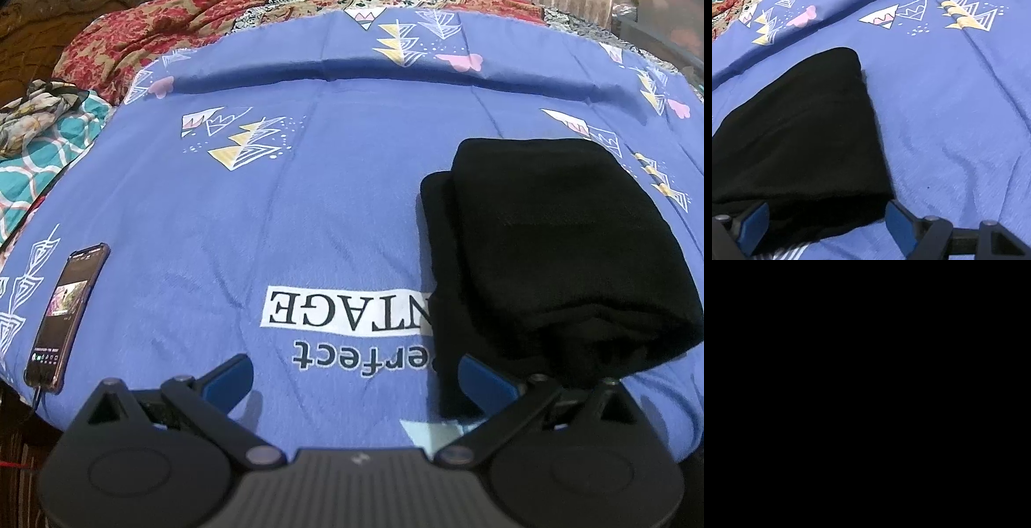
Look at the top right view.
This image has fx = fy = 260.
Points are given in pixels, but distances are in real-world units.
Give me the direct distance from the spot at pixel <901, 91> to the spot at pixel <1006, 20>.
about 182 millimeters
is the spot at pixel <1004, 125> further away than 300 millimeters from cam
no
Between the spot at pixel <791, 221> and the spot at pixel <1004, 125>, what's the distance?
about 197 millimeters
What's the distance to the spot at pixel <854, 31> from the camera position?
about 482 millimeters
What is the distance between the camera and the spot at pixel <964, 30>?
about 328 millimeters
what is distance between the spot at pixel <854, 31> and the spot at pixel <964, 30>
about 225 millimeters
